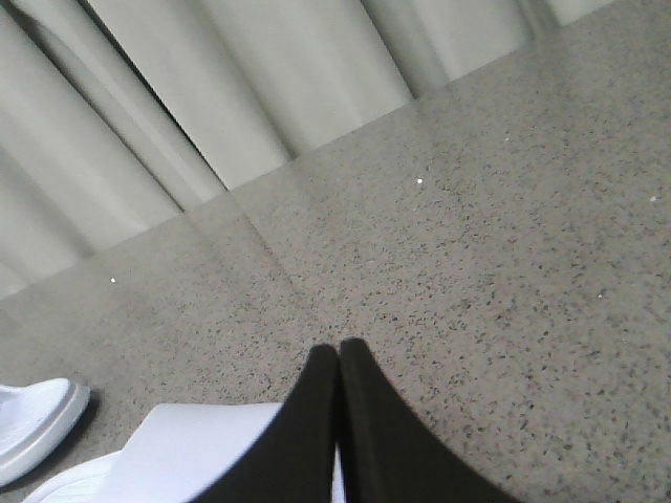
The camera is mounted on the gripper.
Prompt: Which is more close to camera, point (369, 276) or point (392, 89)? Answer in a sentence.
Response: It looks like point (369, 276) is nearer.

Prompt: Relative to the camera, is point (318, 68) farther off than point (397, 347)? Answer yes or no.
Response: yes

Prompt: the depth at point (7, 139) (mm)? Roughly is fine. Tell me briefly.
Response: Maybe 665 mm.

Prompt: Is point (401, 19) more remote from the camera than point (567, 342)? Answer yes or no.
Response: yes

